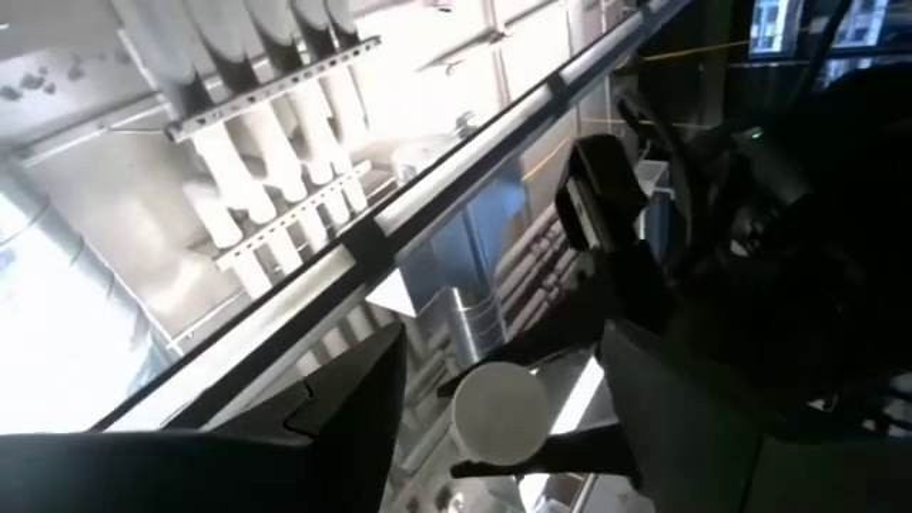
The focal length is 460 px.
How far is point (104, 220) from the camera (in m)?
1.342
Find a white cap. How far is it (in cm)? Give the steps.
Location: (502, 425)
Endpoints: (498, 463), (503, 364)
Span in the image = sqrt((503 - 498)^2 + (463 - 364)^2) = 99 px
True span ≈ 2.6 cm
Distance from the camera = focal length * true span / span in the image = 460 * 2.6 / 99 = 12.1 cm
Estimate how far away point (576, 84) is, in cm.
222.4
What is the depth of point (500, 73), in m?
2.850
